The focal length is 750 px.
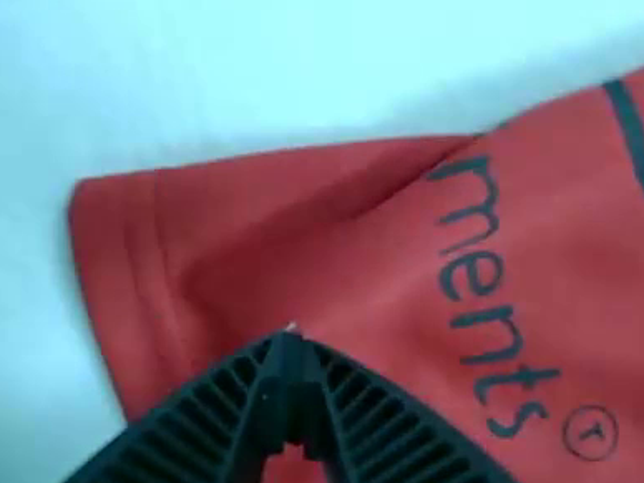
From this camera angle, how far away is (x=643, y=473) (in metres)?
0.163

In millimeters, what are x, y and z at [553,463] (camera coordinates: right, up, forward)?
(49, -48, 162)

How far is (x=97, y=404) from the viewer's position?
167 millimetres

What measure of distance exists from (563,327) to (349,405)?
6.7cm

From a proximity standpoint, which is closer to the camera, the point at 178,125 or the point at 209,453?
the point at 209,453

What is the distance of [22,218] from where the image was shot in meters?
0.153

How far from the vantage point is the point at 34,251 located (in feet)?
0.508

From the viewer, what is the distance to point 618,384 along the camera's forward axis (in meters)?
0.159

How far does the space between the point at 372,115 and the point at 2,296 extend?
85 mm

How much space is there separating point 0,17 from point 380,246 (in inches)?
3.37

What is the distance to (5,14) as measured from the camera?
0.143 meters

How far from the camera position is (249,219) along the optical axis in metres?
0.157

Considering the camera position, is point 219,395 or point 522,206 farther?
point 522,206

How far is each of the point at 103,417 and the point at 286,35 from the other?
9.2 cm

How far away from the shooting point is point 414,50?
0.148m

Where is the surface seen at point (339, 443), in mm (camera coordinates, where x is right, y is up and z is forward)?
(2, -27, 101)

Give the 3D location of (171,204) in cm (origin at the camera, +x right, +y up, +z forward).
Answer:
(-3.1, 0.8, 15.6)

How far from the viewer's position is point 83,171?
15.2 cm

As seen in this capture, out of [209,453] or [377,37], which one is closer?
[209,453]

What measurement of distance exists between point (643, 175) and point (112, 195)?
107 millimetres
